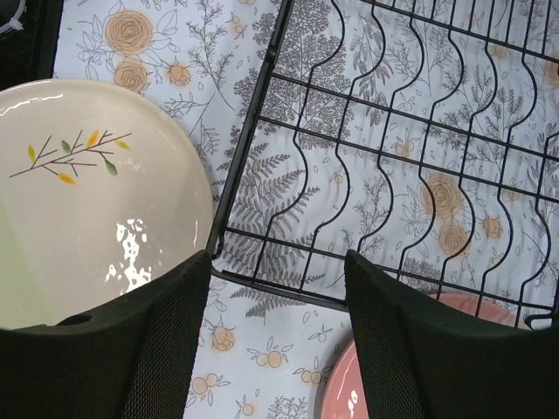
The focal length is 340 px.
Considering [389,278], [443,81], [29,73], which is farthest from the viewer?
[443,81]

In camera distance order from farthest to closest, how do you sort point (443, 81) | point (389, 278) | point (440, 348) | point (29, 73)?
point (443, 81), point (29, 73), point (389, 278), point (440, 348)

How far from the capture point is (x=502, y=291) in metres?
0.30

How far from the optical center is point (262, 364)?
26.9 cm

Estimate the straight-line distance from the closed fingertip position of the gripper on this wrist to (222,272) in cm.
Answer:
13.4

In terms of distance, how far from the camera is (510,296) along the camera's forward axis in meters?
0.30

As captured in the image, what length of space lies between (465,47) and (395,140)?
0.12 meters

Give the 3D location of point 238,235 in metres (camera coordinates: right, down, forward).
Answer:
(-0.033, 0.018, 0.278)

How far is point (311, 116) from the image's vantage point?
296 mm

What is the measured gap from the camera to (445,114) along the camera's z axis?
0.31 meters

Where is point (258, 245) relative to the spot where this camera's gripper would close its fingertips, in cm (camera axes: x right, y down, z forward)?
(-1.6, 0.7, 13.0)

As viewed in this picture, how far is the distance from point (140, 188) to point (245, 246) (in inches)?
3.70

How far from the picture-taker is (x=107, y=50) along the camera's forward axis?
0.930 feet

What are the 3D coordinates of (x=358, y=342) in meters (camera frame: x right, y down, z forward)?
(0.028, 0.046, 0.120)

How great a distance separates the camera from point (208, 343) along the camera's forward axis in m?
0.27

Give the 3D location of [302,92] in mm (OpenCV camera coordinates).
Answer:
(20, -105, 298)

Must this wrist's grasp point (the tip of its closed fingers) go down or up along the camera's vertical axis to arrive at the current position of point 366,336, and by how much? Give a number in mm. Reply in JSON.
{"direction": "down", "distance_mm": 20}

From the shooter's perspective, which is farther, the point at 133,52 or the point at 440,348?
the point at 133,52

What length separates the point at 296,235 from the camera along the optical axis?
0.931 feet

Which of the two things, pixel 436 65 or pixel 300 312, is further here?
pixel 436 65

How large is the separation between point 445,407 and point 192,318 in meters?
0.08

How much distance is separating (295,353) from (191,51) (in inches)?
10.44

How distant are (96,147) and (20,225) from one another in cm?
8.0

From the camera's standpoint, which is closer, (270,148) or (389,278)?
(389,278)

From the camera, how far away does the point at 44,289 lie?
250mm

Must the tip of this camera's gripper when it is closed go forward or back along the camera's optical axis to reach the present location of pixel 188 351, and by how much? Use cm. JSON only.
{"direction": "back", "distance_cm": 3.7}

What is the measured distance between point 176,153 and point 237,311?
0.13 m
